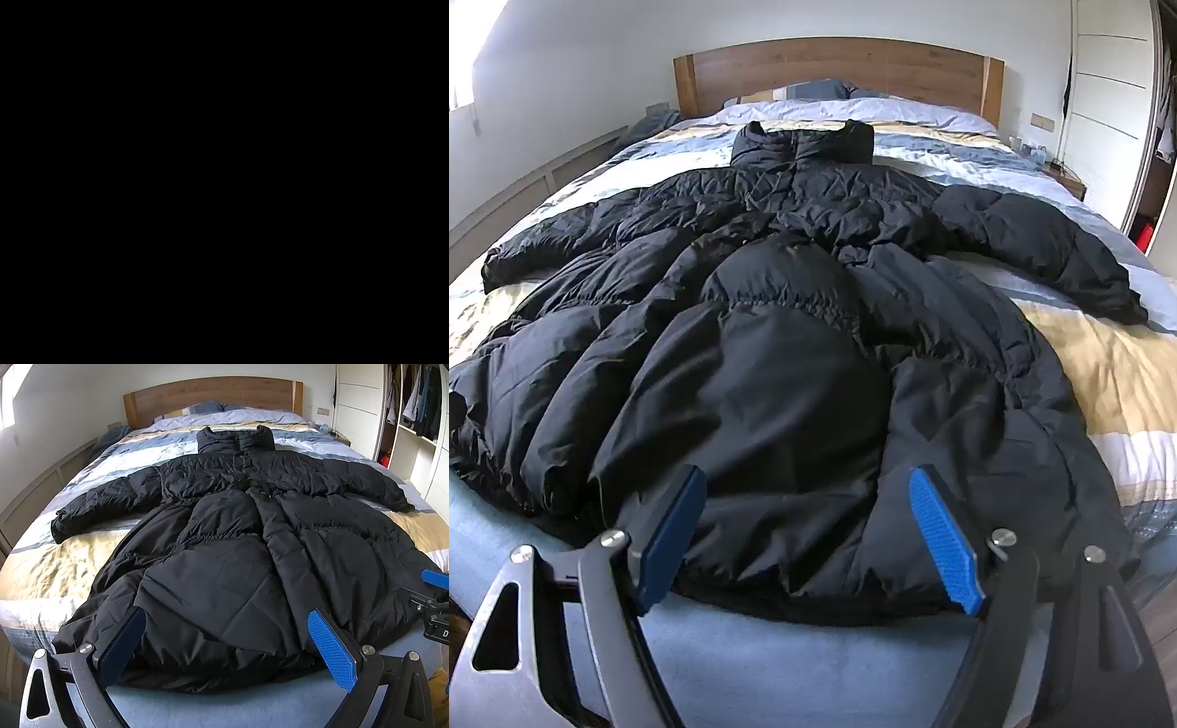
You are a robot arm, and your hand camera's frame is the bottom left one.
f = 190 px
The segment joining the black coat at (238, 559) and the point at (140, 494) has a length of 319 mm.
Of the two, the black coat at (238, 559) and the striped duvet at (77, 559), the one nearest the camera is the black coat.
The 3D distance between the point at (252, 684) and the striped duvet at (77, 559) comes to 404 mm.
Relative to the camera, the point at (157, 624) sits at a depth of 137 mm.
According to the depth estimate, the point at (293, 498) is 317 mm from the camera.
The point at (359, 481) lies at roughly 420 mm from the camera.
